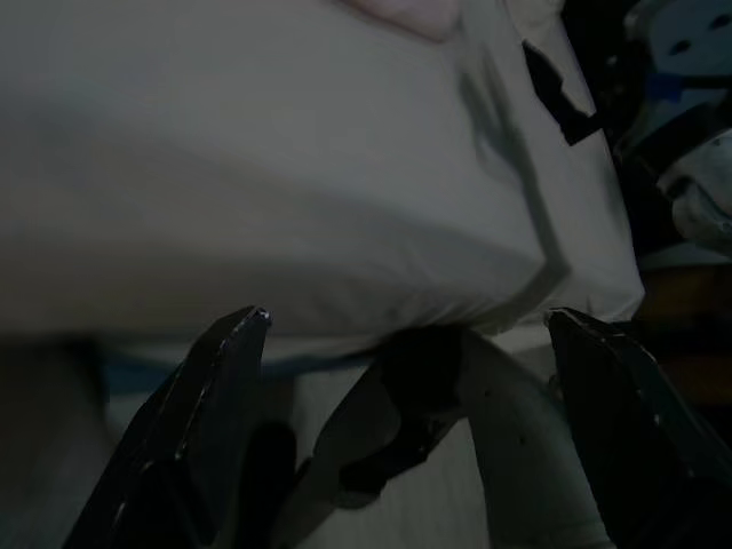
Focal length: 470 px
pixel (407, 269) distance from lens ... 0.205m
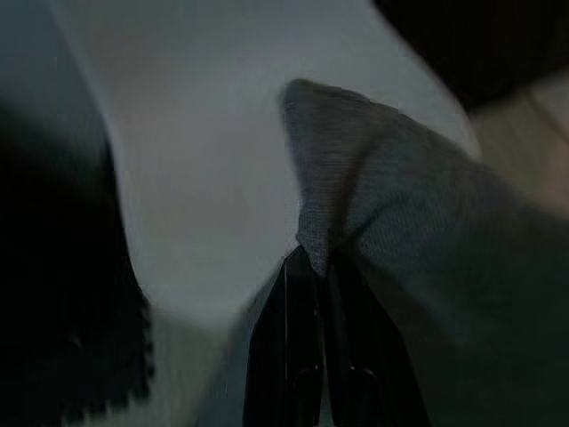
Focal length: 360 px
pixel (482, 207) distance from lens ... 0.108m
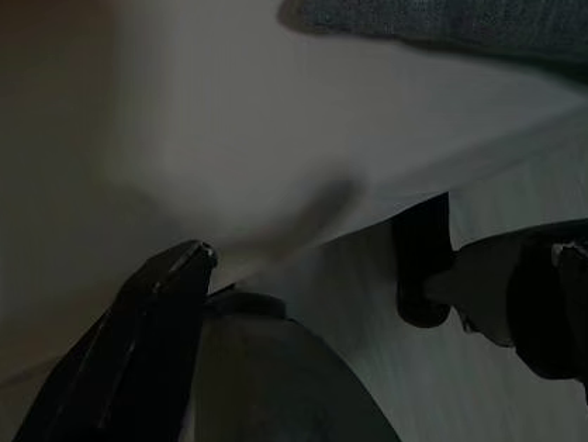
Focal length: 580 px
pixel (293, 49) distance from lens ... 0.194m
